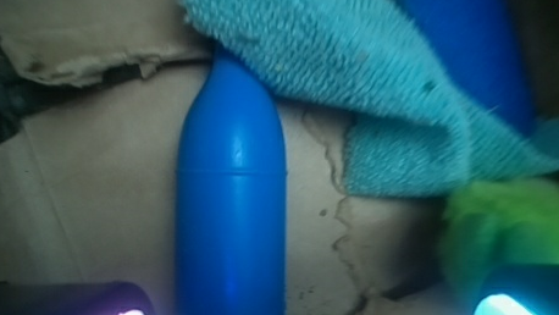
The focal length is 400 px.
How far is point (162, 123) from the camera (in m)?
0.137
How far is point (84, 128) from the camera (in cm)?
13.4
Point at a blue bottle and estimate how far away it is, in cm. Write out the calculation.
Position in the image: (231, 211)
Endpoints: (176, 206), (284, 206)
Span in pixels = 284 - 176 = 108 px
Real span ≈ 3.2 cm
Distance from the camera = focal length · real span / span in pixels = 400 · 3.2 / 108 = 11.9 cm
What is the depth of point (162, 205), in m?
0.137
